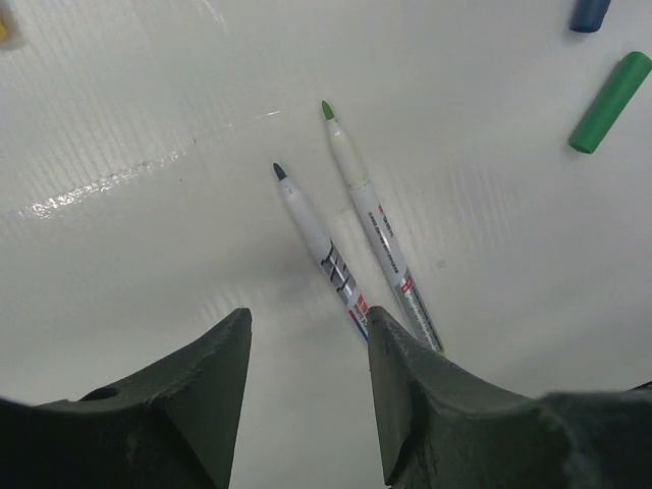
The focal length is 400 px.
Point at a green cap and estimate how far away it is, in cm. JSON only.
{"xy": [633, 70], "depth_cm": 16.4}
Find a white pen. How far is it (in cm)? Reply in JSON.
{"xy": [379, 231], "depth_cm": 16.9}
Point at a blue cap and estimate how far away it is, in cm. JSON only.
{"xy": [587, 15], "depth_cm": 15.4}
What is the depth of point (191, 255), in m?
0.17
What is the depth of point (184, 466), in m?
0.08
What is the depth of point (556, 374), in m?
0.22
